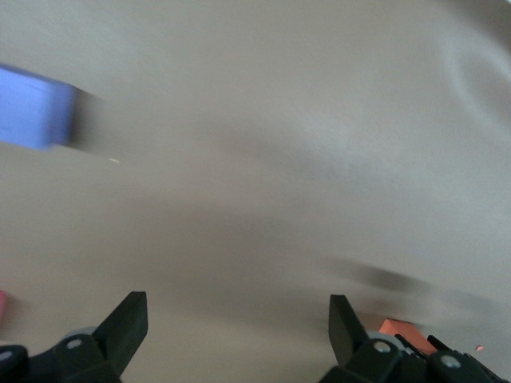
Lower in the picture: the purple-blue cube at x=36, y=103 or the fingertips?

the fingertips

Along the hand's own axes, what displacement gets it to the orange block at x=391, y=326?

right: 22.6 cm / down: 18.0 cm / forward: 31.9 cm

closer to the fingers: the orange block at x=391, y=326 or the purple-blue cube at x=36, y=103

purple-blue cube

